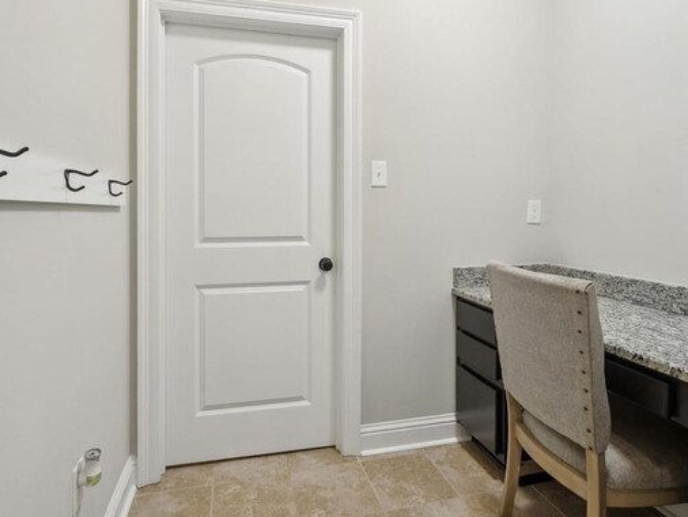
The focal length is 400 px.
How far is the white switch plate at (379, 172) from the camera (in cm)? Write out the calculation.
Endpoints: (379, 160), (379, 187)
Actual size: about 12.9 cm
Size in pixels = 187 - 160 = 27 px
Depth = focal length * actual size / size in pixels = 400 * 12.9 / 27 = 191.1 cm
